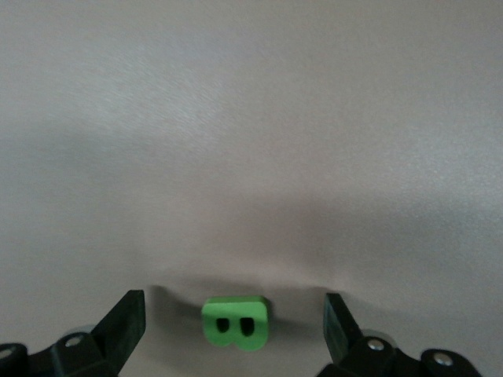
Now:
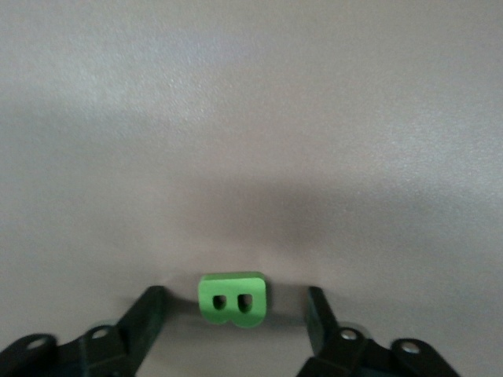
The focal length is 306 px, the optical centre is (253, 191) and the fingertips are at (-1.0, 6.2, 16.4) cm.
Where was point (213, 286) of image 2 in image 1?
[217, 309]
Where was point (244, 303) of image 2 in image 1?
[246, 326]
